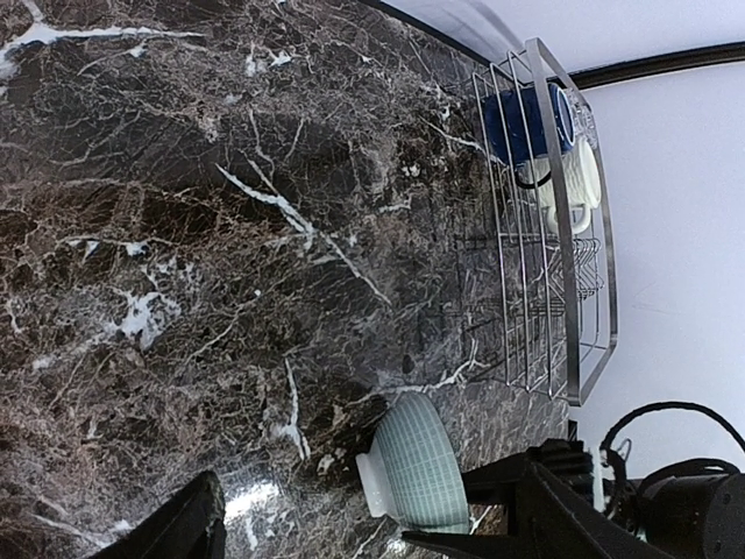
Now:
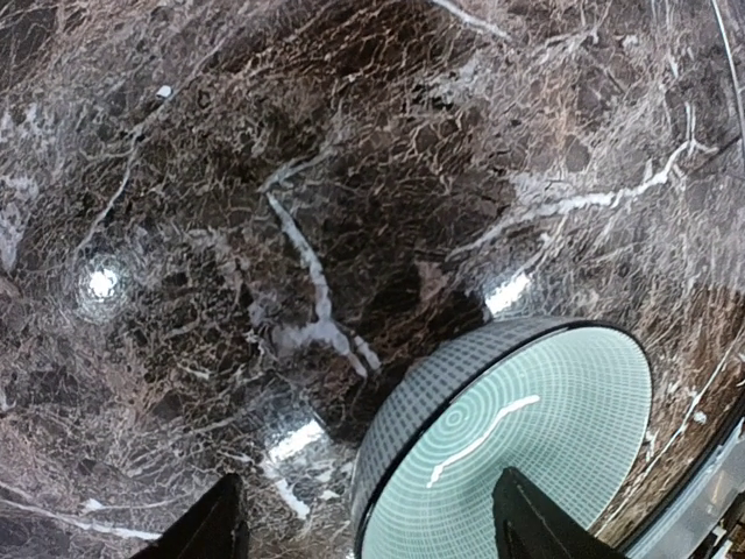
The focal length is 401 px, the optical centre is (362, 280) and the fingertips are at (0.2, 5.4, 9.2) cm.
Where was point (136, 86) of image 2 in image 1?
[246, 283]
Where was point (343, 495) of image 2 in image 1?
[277, 534]
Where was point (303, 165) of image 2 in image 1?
[301, 349]
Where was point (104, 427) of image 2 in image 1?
[162, 465]
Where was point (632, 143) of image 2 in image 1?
[437, 361]
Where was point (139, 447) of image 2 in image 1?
[178, 482]
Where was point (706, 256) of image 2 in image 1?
[476, 428]
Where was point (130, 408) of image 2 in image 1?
[185, 454]
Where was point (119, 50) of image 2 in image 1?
[242, 259]
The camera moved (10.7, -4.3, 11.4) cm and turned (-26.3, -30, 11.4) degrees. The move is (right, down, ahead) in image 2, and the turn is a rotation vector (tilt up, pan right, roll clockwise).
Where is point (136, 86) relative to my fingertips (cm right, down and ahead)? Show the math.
In image 1: (246, 283)
Lens distortion: too large to triangulate
Estimated depth ≈ 9.5 cm
Right of the camera ≈ -6.6 cm
Down from the camera ≈ -5.7 cm
From the fingertips = (right, down, depth) - fingertips = (-6.6, -5.7, 9.5) - (0.2, 5.4, 9.2) = (-6.8, -11.1, 0.3) cm
Between the fingers? no
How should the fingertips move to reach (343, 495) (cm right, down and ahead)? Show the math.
In image 1: (277, 534)
Lens distortion: too large to triangulate
Estimated depth ≈ 15.0 cm
Right of the camera ≈ -0.8 cm
Down from the camera ≈ 8.9 cm
From the fingertips = (right, down, depth) - fingertips = (-0.8, 8.9, 15.0) - (0.2, 5.4, 9.2) = (-1.0, 3.5, 5.8) cm
Between the fingers? no
